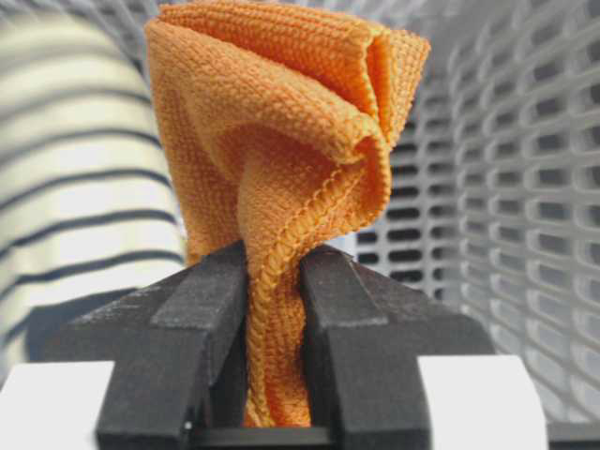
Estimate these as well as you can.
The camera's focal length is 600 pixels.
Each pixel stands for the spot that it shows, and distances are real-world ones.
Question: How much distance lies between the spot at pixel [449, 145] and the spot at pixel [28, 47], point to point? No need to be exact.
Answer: approx. 23cm

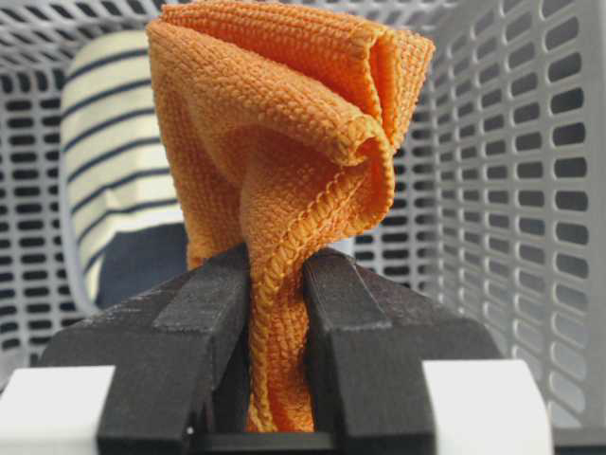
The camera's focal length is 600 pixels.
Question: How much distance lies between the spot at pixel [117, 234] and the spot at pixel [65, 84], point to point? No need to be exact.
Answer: approx. 12cm

